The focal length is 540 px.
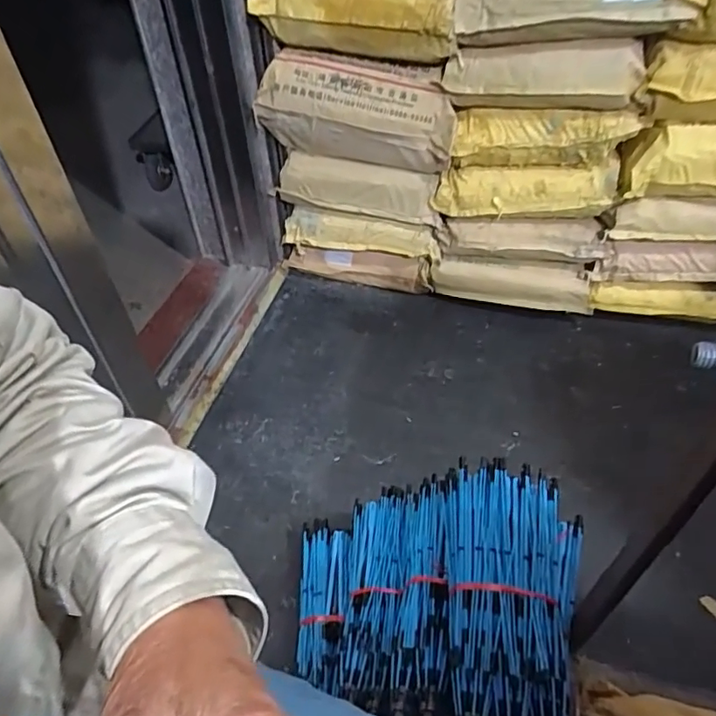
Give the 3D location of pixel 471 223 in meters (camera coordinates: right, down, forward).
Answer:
(0.276, -0.327, 1.313)

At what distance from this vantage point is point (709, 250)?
1210 millimetres

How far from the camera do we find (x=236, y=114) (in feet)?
4.274

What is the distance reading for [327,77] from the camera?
1.174 meters

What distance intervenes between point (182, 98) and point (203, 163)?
167mm

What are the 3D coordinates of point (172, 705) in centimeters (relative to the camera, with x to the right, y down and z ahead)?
(-5.7, 10.6, 16.5)

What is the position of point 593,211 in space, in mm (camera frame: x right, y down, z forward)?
(536, -333, 1227)

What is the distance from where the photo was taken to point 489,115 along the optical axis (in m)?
1.226

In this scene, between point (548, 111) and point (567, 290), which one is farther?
point (567, 290)

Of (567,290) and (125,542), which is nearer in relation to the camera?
(125,542)

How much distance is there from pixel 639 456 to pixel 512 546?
704 mm

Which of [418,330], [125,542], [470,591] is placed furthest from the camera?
[418,330]

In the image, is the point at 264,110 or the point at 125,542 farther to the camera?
the point at 264,110

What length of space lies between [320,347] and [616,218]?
744 millimetres

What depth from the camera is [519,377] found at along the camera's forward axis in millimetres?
1298

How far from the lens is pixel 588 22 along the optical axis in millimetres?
1028

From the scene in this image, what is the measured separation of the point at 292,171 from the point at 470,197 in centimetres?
44.3

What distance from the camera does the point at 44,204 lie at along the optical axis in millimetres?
812

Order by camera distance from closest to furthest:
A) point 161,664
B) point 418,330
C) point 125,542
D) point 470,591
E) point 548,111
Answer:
1. point 161,664
2. point 125,542
3. point 470,591
4. point 548,111
5. point 418,330

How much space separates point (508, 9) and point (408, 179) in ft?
1.361

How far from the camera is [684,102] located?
1.055 metres

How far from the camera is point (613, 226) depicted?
1220 mm

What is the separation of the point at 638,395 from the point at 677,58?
676 millimetres
